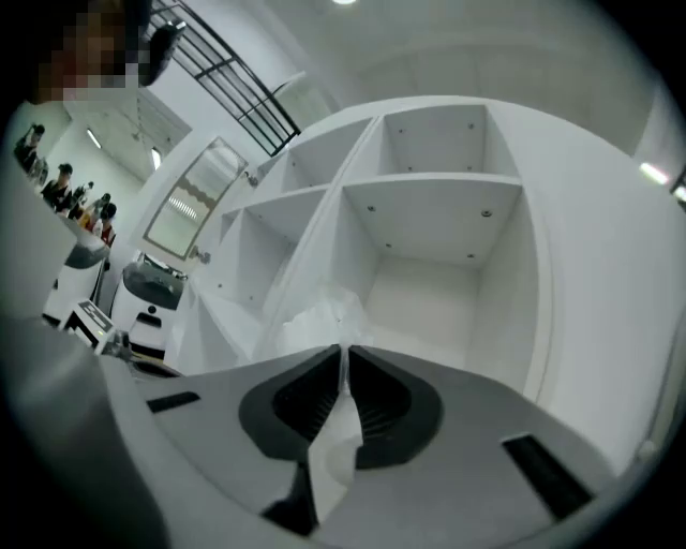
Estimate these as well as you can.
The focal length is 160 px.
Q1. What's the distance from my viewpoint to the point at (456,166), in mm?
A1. 392mm.

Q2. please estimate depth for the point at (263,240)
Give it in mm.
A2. 593mm.

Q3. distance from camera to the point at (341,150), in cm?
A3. 52cm.

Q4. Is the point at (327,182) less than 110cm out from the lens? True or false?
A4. True.

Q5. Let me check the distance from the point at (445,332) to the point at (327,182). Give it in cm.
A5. 75cm.

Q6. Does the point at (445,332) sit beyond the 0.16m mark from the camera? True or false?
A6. True.

